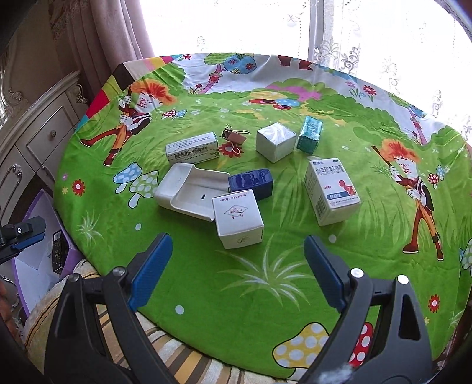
<question>how far away is the plain white carton at (239, 226) from the camera in this shot
No need to be exact. Answer in a sentence.</question>
<answer>It's 154 millimeters away.</answer>
<question>gripper aperture needed for the plain white carton at (239, 226)? No need to be exact. Tell me briefly.</question>
<answer>Approximately 40 millimeters.</answer>
<question>If I drew a straight line from the plain white carton at (239, 226) to the green cartoon sheet at (239, 305), how long would it be? No need to be exact. Tell me briefly.</question>
<answer>80 millimeters</answer>
